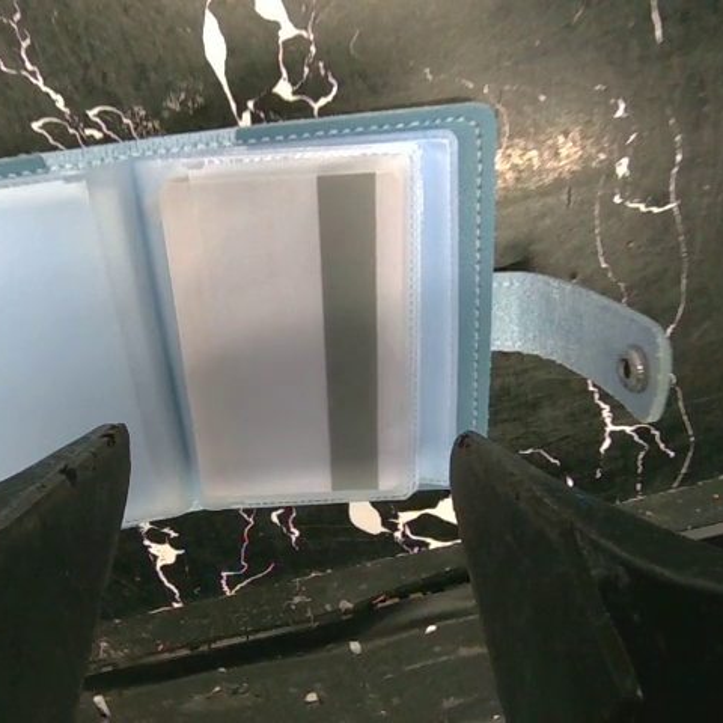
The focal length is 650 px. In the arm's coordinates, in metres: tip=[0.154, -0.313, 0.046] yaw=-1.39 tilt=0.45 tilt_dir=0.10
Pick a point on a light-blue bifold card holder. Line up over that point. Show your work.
Light-blue bifold card holder: at (226, 289)
Spot straight below the gripper: (284, 403)
Offset right in the picture ~ -0.014 m
Offset up in the picture ~ 0.031 m
Picture right, in the arm's axes = (cos(yaw), sin(yaw)) = (cos(-1.39), sin(-1.39)) = (0.180, -0.984)
Picture up, in the arm's axes = (-sin(yaw), cos(yaw)) = (0.984, 0.180)
Move = offset right * picture right + offset up * picture up = -0.014 * (0.180, -0.984) + 0.031 * (0.984, 0.180) = (0.028, 0.019) m
Target = tip + move = (0.154, -0.313) + (0.028, 0.019) = (0.182, -0.294) m
Distance to move = sqrt(0.028**2 + 0.019**2) = 0.034 m
Lined up before the move (within 0.02 m)? 0.034 >= 0.02, so no
